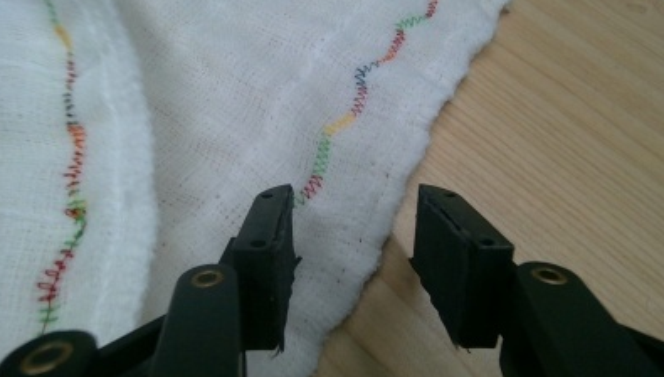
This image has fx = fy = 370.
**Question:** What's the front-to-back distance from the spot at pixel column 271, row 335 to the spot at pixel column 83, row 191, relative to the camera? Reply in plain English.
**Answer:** Depth-wise, the spot at pixel column 83, row 191 exceeds the spot at pixel column 271, row 335 by 0.8 inches.

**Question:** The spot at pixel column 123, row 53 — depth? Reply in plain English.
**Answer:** Seen from the camera, the spot at pixel column 123, row 53 lies at a depth of 4.3 inches.

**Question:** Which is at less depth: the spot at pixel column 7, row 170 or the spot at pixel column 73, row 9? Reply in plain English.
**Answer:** Checking the spot at pixel column 7, row 170 against the spot at pixel column 73, row 9, the one with less depth is the spot at pixel column 7, row 170.

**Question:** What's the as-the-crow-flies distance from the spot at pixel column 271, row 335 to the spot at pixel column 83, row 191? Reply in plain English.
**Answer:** The actual distance between the spot at pixel column 271, row 335 and the spot at pixel column 83, row 191 is close to 2.5 inches.

